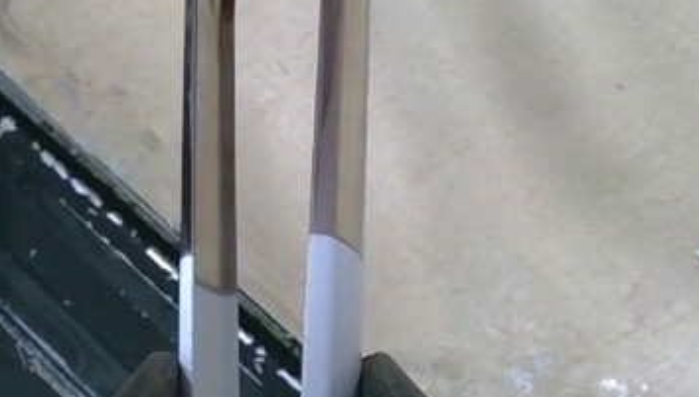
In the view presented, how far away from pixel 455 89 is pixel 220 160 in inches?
4.20

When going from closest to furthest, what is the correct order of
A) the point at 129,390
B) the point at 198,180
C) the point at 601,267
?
1. the point at 129,390
2. the point at 198,180
3. the point at 601,267

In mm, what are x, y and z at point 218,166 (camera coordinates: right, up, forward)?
(-22, 5, 140)

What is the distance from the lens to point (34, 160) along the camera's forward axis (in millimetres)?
283

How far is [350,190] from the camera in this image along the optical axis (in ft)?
0.47

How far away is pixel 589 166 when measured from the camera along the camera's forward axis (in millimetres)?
223

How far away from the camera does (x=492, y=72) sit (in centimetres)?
22.9

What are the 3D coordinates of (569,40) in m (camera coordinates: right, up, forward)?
(0.054, 0.039, 0.221)

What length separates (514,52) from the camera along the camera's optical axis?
22.6cm

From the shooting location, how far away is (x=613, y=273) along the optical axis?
0.737 ft

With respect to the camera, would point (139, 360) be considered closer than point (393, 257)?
No

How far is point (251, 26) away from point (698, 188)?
0.13 metres

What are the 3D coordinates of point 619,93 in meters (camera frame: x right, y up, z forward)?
(0.066, 0.025, 0.218)

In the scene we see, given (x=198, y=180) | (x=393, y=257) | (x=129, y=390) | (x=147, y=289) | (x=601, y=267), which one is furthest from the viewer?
(x=147, y=289)

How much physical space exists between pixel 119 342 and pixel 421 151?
0.12 meters

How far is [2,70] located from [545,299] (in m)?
0.19

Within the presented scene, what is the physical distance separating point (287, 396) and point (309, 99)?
0.298ft

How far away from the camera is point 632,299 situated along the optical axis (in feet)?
0.73

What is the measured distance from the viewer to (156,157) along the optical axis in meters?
0.27

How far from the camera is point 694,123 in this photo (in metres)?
0.21

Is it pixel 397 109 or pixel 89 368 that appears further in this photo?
pixel 89 368

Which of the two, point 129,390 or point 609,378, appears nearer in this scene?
point 129,390

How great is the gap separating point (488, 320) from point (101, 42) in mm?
147
